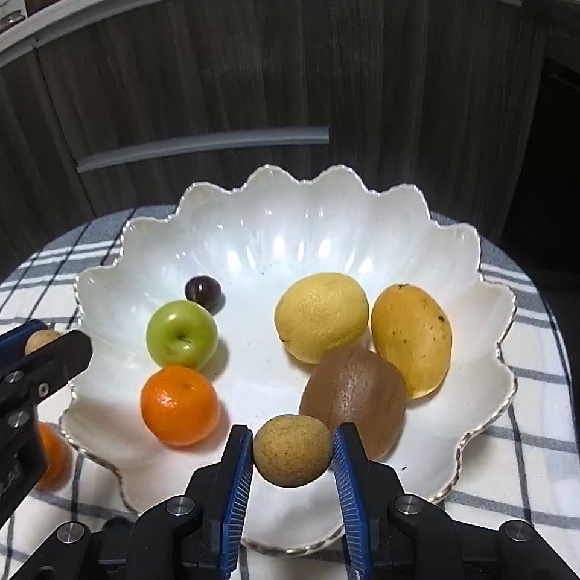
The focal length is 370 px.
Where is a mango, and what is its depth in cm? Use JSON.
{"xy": [412, 340], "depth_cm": 20.9}
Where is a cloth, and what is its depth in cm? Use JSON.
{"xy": [529, 466], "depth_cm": 19.7}
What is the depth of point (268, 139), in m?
0.67
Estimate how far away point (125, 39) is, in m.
0.48
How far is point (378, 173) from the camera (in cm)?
71.4
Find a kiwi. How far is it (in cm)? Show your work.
Location: (353, 399)
Edge pixels: (315, 368), (403, 423)
Apparent span = √((403 − 315)² + (423 − 368)²) = 104 px
Physical span ≈ 5.5 cm
Distance from the camera = focal length × physical span ÷ apparent span = 370 × 5.5 ÷ 104 = 19.6 cm
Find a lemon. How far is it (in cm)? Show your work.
Location: (321, 318)
Edge pixels: (278, 337), (364, 292)
Apparent span = √((364 − 278)² + (337 − 292)²) = 97 px
Physical span ≈ 6.0 cm
Distance from the camera = focal length × physical span ÷ apparent span = 370 × 6.0 ÷ 97 = 22.9 cm
